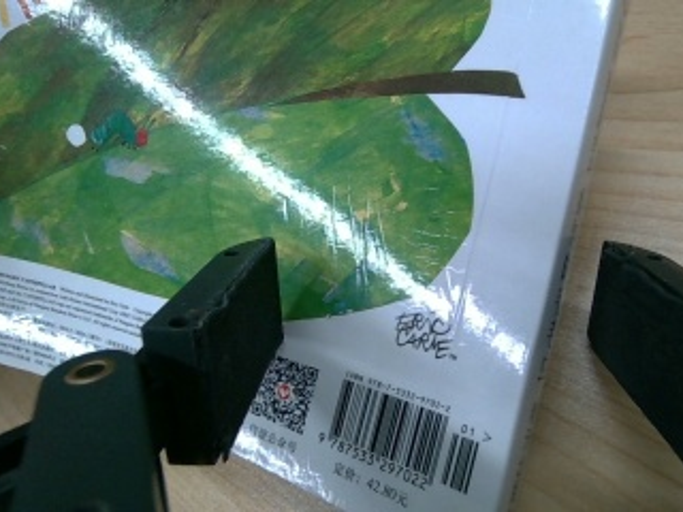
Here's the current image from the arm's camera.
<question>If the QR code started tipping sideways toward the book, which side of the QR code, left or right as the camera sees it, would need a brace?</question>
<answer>Left</answer>
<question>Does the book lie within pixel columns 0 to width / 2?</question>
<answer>Yes</answer>
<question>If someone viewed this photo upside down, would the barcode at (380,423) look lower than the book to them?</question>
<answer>No</answer>
